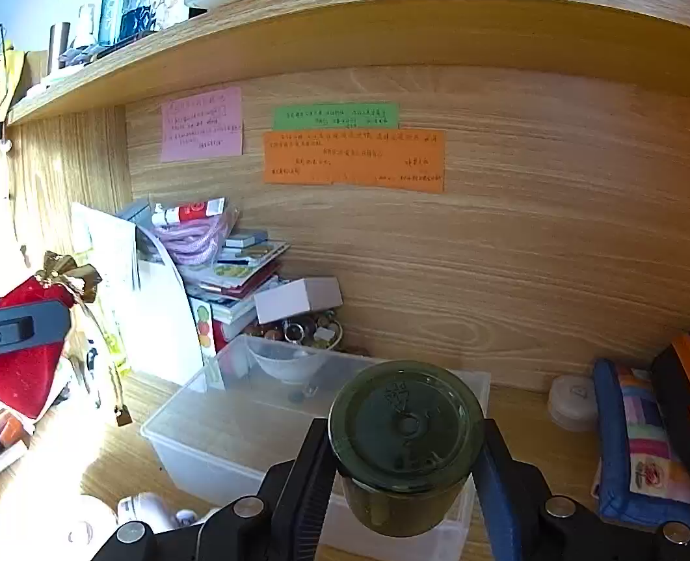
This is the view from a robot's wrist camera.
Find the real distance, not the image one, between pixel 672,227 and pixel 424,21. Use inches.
11.9 in

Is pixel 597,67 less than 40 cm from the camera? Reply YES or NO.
YES

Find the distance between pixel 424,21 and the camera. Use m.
0.184 m

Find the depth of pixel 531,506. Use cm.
6.5 cm

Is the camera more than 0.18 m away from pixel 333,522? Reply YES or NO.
YES

